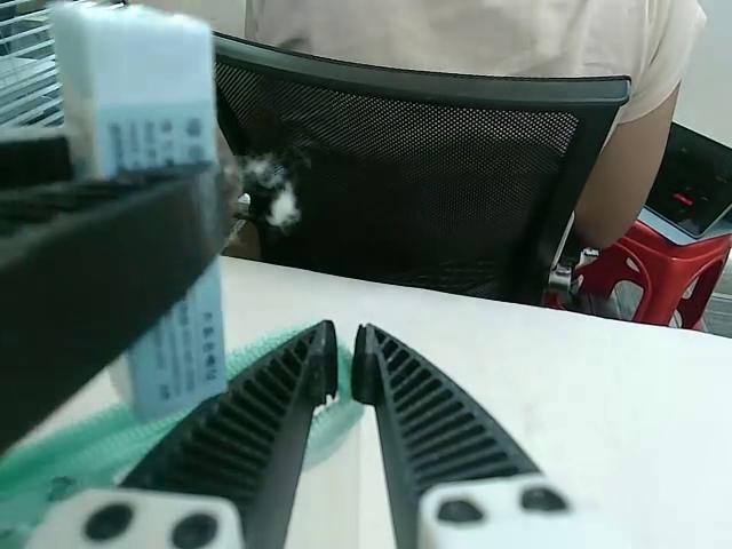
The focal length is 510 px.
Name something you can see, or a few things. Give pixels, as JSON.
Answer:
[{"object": "eraser", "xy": [160, 135]}, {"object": "mesh chair", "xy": [435, 172]}]

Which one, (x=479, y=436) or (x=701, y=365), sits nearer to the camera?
(x=479, y=436)

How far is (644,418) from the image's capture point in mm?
332

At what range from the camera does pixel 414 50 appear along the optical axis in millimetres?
476

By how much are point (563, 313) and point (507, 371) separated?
72 mm

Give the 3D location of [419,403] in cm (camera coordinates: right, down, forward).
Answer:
(0.8, 2.6, 10.5)

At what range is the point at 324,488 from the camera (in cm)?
30.2

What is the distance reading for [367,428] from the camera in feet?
1.08

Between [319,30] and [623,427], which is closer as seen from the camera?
[623,427]

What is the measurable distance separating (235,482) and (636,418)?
31.6cm

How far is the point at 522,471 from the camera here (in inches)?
3.38

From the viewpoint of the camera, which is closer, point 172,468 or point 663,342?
point 172,468

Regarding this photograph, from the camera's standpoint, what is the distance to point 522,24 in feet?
1.48

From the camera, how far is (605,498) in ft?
0.98

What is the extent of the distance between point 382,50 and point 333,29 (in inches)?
1.95

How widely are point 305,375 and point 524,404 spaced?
255 millimetres

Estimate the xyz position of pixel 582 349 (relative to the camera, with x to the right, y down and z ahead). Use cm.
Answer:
(14.5, 5.3, 36.7)

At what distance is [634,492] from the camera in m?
0.30
